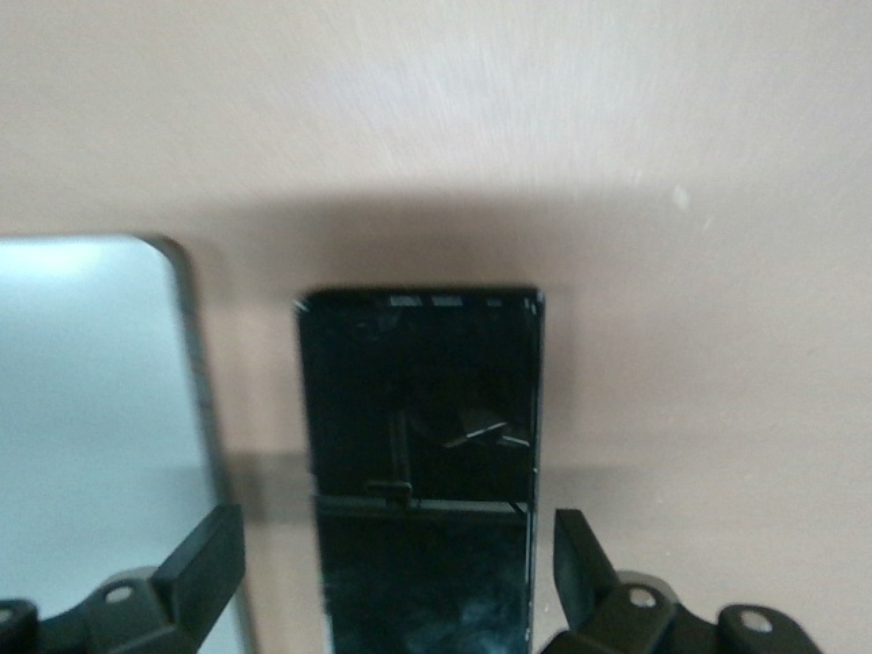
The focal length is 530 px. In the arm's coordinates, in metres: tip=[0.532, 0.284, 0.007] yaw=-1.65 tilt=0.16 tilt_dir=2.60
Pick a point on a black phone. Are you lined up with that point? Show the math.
Black phone: pixel (418, 450)
Where the gripper would land: (404, 521)
Offset right in the picture ≈ 0.006 m
Offset up in the picture ≈ 0.028 m
Picture right, in the arm's axes = (cos(yaw), sin(yaw)) = (cos(-1.65), sin(-1.65)) = (-0.079, -0.997)
Picture up, in the arm's axes = (-sin(yaw), cos(yaw)) = (0.997, -0.079)
Move = offset right × picture right + offset up × picture up = 0.006 × (-0.079, -0.997) + 0.028 × (0.997, -0.079) = (0.027, -0.008) m
Target = tip + move = (0.532, 0.284) + (0.027, -0.008) = (0.559, 0.276) m
Length of the move = √(0.027² + (-0.008)²) = 0.028 m
Lined up (within 0.02 m)? 0.028 ≥ 0.02, so no
